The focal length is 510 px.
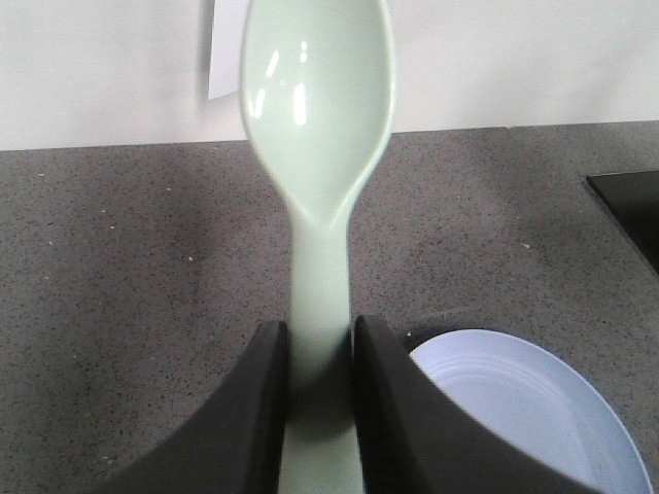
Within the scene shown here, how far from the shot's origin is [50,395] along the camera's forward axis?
0.374m

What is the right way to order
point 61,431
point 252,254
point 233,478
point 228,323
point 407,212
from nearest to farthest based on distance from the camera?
point 233,478 < point 61,431 < point 228,323 < point 252,254 < point 407,212

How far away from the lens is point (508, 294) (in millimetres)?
512

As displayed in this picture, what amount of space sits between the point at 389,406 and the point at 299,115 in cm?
7.9

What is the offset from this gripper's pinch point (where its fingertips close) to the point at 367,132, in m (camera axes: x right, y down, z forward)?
(0.012, -0.054, 0.011)

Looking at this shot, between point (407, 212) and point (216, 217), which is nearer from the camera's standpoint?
point (216, 217)

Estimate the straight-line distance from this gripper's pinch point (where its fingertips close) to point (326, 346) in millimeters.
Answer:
13

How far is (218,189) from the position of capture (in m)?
0.520

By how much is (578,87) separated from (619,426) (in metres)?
0.418

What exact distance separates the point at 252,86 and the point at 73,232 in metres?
0.390

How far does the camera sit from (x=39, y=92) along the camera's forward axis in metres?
0.498

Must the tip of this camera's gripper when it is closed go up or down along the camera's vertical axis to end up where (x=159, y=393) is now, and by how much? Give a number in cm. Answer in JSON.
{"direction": "down", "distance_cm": 9.8}

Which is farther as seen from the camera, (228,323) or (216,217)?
(216,217)

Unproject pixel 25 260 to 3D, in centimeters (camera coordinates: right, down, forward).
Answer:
(-25.0, 2.9, 43.5)

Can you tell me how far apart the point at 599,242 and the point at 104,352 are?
20.73 inches

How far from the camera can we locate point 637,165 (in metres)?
0.685

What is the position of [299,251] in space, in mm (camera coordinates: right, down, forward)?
(-5, 6, 120)

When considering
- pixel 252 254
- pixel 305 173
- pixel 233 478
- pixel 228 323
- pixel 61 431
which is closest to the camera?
pixel 233 478

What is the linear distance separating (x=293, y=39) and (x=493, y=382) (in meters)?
0.381

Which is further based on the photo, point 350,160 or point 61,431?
point 61,431

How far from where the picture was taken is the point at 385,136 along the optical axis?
0.432 ft

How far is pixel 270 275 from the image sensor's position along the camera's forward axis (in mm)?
474

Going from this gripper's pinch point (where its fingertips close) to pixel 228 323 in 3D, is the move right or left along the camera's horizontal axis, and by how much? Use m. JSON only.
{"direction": "left", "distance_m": 0.079}

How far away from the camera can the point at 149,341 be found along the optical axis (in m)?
0.414

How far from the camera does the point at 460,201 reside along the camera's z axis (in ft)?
1.894

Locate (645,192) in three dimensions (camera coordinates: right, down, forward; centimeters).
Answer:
(41.1, -4.2, 64.8)

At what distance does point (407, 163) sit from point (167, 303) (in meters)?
0.316
